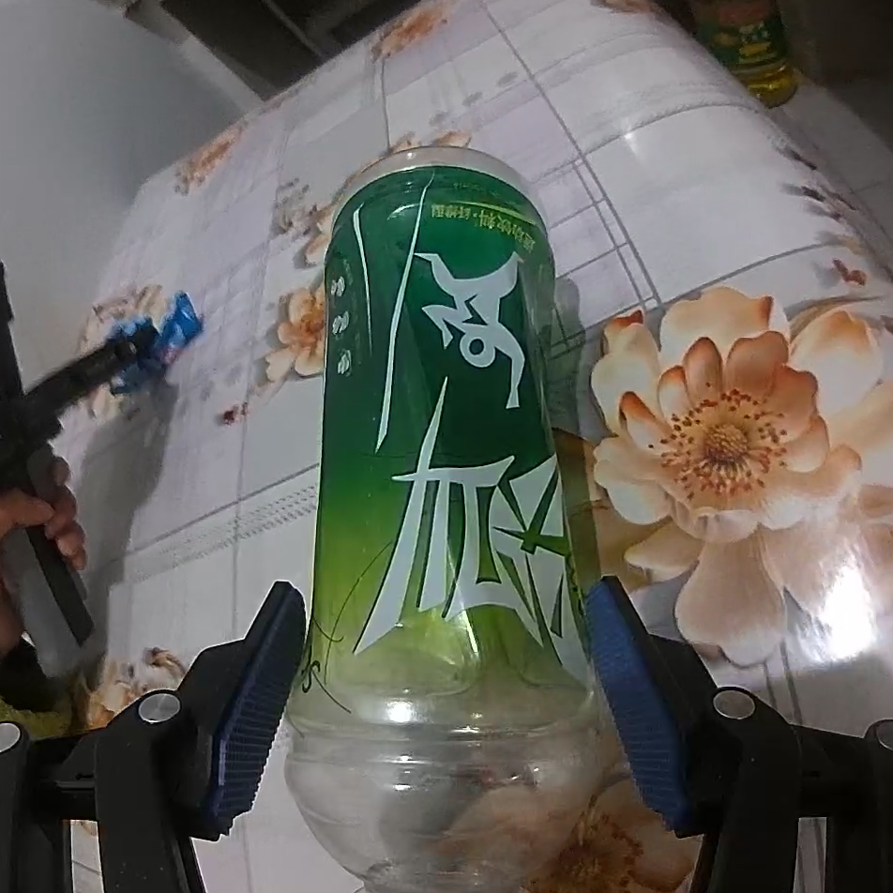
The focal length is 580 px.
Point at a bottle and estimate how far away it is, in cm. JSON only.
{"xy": [444, 764], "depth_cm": 8.5}
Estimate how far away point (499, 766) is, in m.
0.086
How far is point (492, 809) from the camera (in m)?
0.084
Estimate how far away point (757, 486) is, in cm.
13.6
